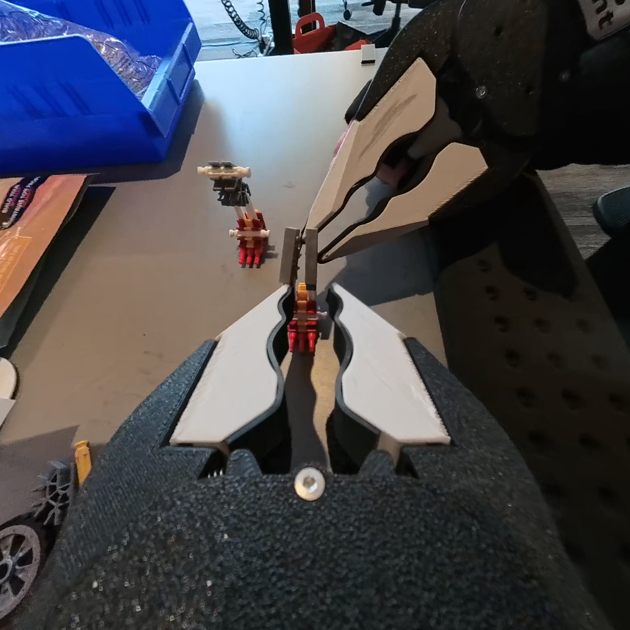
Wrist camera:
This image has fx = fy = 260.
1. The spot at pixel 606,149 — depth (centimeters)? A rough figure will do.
22 cm
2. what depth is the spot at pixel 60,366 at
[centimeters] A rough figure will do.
19 cm
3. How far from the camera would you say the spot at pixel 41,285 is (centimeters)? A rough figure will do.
22 cm
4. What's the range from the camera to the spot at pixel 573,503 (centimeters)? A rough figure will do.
12 cm
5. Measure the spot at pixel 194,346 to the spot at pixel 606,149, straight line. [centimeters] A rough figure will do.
37 cm
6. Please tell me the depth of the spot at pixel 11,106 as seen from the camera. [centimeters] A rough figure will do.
23 cm
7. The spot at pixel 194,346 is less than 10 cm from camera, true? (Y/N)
N
